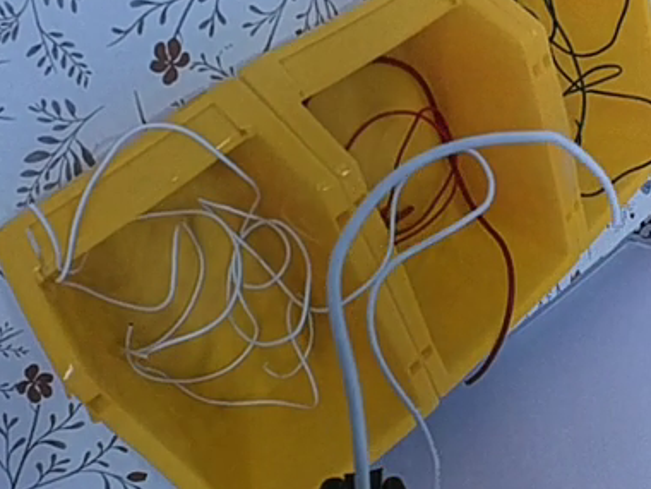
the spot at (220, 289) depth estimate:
0.286 m
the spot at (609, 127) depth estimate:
0.348 m
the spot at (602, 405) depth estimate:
0.418 m
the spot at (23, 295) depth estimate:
0.188 m
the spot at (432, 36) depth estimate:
0.285 m
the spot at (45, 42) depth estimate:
0.210 m
